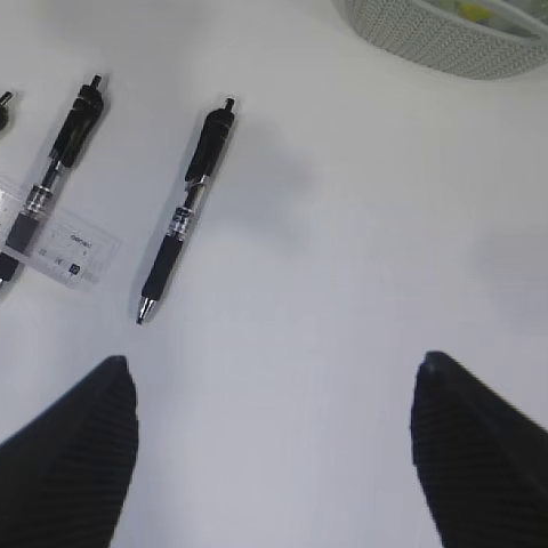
Input: If a robot used the ruler at pixel (25, 230)'s position as its estimate of where the pens at pixel (184, 217) is, which way would that estimate be off in the image, right or left?
Output: Left
Input: Tapping the pens at pixel (184, 217) on its right side as the camera sees it: will that move the pens at pixel (184, 217) away from the ruler at pixel (25, 230)?
Output: No
